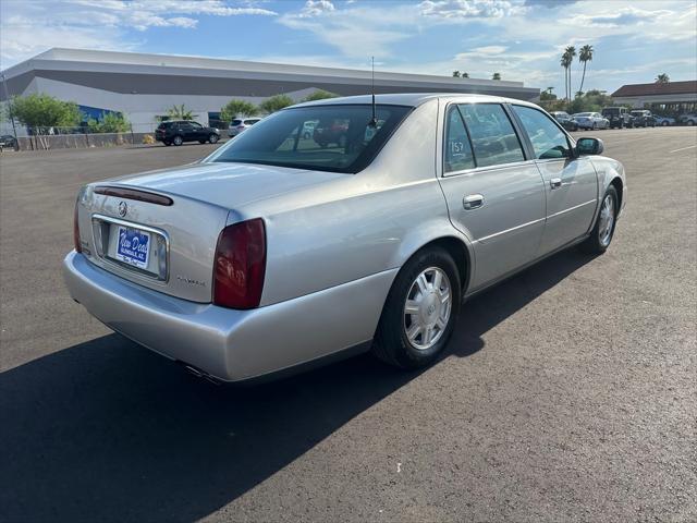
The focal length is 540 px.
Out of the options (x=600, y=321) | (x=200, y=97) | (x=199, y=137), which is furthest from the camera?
(x=200, y=97)

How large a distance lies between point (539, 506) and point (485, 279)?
1.83 m

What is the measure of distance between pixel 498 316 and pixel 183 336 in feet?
8.66

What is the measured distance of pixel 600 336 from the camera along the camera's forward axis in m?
3.85

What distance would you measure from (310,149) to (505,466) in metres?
2.12

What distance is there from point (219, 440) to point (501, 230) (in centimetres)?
232

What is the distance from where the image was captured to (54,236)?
729cm

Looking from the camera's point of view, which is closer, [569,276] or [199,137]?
[569,276]

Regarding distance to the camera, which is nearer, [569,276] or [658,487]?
[658,487]

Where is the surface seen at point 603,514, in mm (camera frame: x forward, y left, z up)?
(2203, -1038, -1029)

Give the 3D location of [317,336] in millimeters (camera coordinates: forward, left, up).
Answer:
(2660, 152, -366)

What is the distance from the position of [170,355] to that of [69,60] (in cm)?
6410

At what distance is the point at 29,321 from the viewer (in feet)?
14.0

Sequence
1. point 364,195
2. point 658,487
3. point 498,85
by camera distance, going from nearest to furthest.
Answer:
point 658,487 → point 364,195 → point 498,85

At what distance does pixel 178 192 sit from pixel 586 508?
2.32 meters

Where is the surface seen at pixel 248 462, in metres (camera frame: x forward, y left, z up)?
(2.58, 0.47, -0.96)

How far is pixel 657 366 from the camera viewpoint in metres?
3.40

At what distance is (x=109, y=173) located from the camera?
16.5 m

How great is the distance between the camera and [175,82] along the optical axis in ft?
200

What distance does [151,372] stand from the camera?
3.44 m

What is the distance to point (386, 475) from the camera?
8.09ft

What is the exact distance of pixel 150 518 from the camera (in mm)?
2230

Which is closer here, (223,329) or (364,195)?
(223,329)
